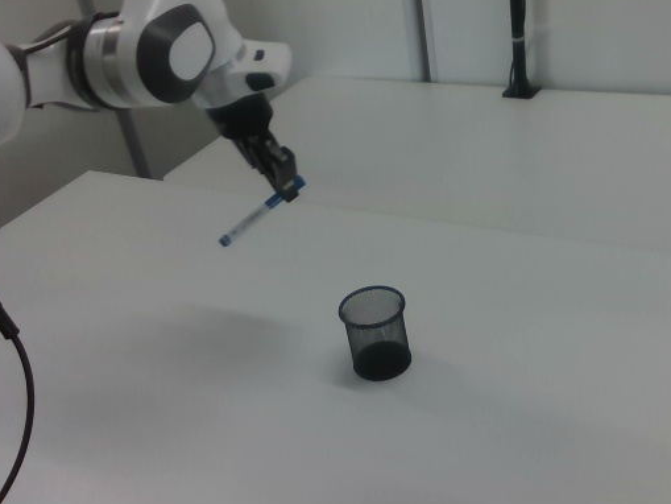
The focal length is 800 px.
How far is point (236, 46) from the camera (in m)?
0.929
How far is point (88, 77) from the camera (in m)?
0.843
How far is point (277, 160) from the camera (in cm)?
99.8
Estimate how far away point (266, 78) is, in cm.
93.2
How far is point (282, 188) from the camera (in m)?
1.075
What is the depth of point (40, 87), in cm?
82.4
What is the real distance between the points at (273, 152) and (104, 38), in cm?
24.6
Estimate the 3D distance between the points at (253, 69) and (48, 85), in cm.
22.1
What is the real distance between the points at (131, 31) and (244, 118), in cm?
18.8
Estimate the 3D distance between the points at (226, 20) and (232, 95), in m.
0.085
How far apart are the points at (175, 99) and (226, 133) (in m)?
0.142
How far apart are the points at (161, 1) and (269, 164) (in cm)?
26.8
